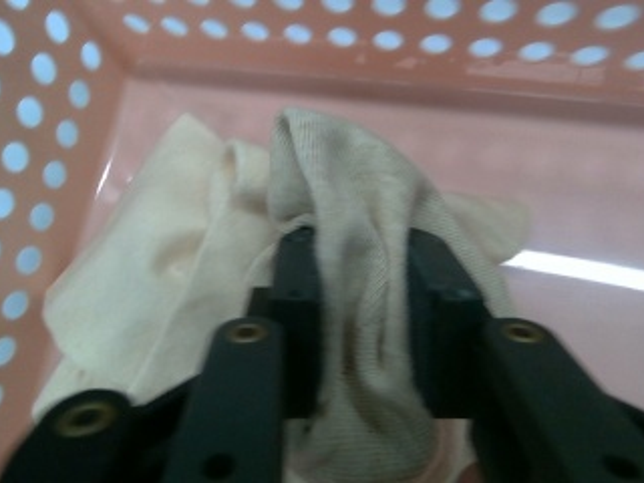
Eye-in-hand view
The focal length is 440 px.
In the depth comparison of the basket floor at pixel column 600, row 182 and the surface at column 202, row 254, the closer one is the surface at column 202, row 254.
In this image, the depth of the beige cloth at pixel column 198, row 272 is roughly 9.6 cm.
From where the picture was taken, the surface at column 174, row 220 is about 11.1 cm away.
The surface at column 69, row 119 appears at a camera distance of 15.1 cm.
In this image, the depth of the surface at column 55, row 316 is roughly 12.9 cm.
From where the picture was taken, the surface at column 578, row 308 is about 13.5 cm away.
